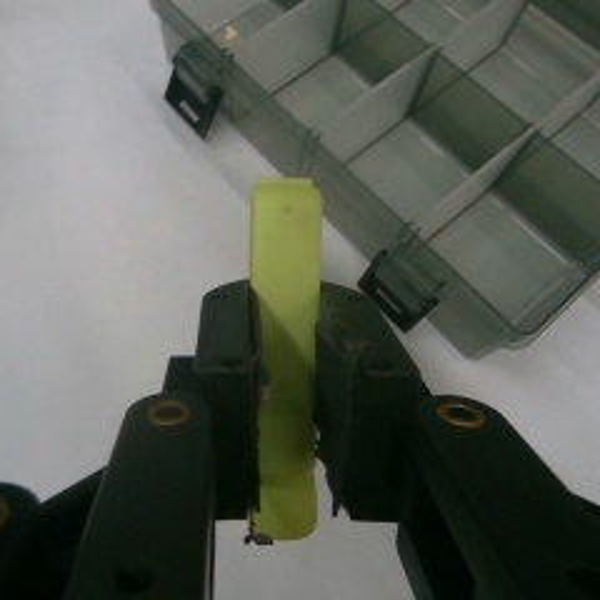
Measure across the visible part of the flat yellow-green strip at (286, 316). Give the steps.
Real span ≈ 6.3 cm
Edges: (286, 178), (286, 538)
Span in the image = 538 - 178 = 360 px
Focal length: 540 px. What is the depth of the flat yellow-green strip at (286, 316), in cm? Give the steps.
Depth = focal length × real span / span in the image = 540 × 6.3 / 360 = 9.4 cm
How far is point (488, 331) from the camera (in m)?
0.176
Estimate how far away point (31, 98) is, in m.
0.249
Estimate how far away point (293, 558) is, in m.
0.183
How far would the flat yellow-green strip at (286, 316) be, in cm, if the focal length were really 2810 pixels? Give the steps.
Depth = focal length × real span / span in the image = 2810 × 6.3 / 360 = 49.2 cm
